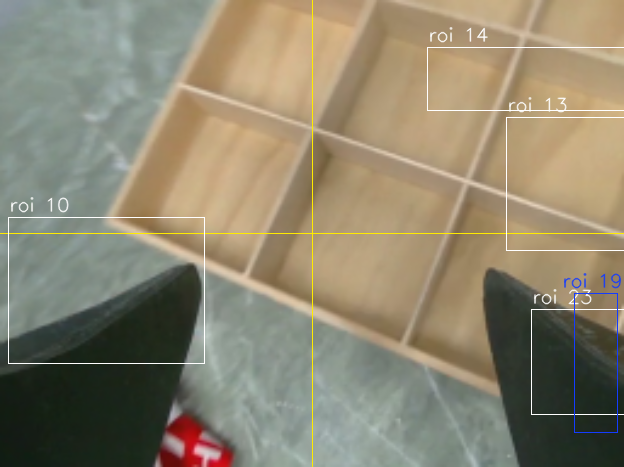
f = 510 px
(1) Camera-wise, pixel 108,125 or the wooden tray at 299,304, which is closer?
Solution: the wooden tray at 299,304
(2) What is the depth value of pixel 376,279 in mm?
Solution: 356 millimetres
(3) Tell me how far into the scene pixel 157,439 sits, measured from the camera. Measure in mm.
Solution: 123 millimetres
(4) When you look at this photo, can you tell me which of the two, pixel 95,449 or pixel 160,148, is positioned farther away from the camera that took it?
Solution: pixel 160,148
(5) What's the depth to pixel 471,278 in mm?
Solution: 342 millimetres
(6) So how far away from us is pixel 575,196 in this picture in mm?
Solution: 337 millimetres
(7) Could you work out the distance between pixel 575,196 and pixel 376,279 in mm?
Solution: 151 millimetres
